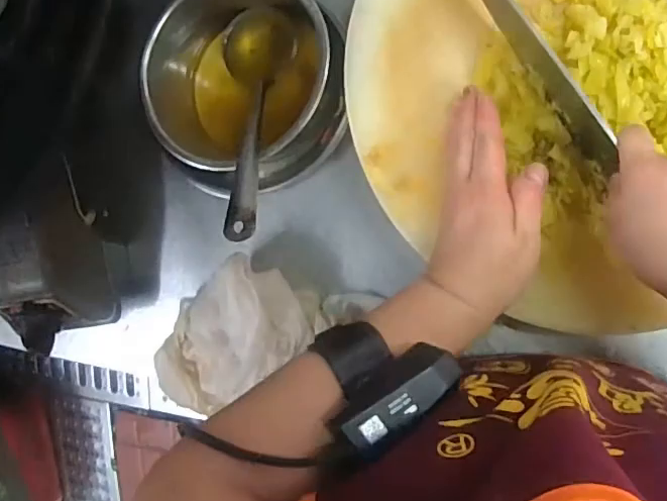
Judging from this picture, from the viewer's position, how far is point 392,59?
43.1 centimetres

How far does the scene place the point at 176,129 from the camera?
1.663 feet

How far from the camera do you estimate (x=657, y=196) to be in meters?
0.30

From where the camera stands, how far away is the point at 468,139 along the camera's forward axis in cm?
38.2

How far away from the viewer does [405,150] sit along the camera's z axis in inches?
17.05

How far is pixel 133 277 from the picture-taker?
0.58m
